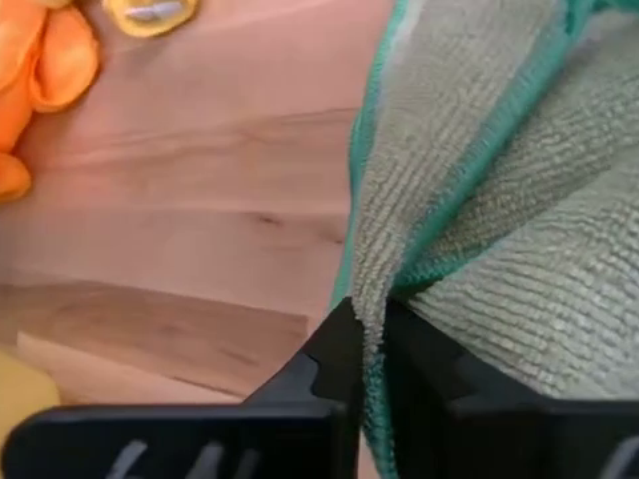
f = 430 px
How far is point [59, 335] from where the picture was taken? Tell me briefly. Relative to the camera, point [59, 335] sits at a depth of 28.0 cm.
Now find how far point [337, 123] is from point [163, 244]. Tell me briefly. The distance of point [163, 244] from point [337, 123] is about 11.7 cm.
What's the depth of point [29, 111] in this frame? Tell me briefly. The camera is separated from point [29, 111] by 28.8 cm.
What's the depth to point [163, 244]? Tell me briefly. From the viewpoint of this photo, point [163, 244] is 23.4 cm away.
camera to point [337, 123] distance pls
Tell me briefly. From the viewpoint of this photo, point [337, 123] is 18.3 cm away.
